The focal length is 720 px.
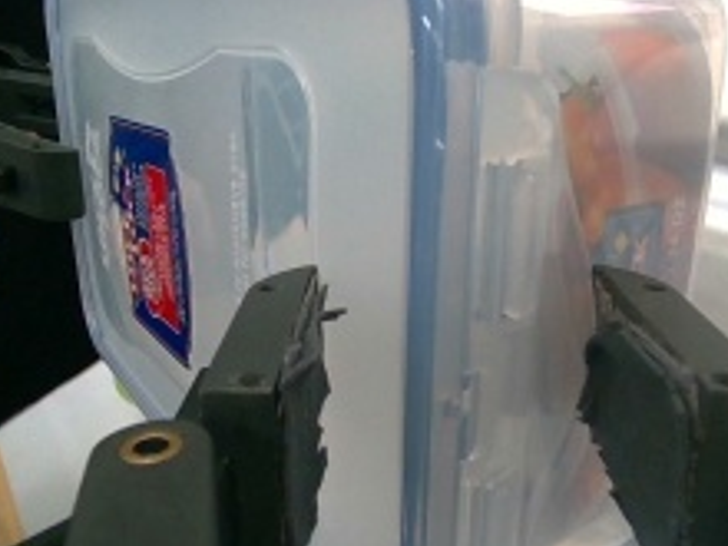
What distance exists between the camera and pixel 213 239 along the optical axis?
181 millimetres

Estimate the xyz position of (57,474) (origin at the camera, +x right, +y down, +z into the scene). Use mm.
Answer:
(-206, 136, 490)

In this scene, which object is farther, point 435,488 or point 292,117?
point 292,117

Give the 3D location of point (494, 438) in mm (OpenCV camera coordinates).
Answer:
(18, 23, 98)

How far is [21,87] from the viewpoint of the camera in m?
0.272

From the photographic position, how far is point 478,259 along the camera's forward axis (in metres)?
0.089

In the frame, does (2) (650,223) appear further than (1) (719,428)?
Yes

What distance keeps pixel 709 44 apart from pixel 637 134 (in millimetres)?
31

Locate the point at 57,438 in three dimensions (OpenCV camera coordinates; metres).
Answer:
(-0.218, 0.119, 0.521)

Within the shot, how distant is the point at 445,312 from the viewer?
9.0 centimetres

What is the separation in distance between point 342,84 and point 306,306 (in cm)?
3.1

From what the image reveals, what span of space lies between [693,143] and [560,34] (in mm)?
52

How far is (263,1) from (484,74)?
2.13 inches

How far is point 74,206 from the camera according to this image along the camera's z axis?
233mm

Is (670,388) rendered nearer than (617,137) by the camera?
Yes

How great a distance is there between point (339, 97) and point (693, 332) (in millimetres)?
56

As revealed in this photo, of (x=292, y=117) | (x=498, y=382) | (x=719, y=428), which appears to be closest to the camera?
(x=719, y=428)

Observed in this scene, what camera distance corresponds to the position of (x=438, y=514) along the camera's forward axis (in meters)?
0.097

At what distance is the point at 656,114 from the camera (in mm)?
117

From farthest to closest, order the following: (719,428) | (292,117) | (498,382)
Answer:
(292,117)
(498,382)
(719,428)

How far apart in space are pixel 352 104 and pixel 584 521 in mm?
98

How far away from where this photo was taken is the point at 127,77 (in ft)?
0.679

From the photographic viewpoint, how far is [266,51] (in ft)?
0.419
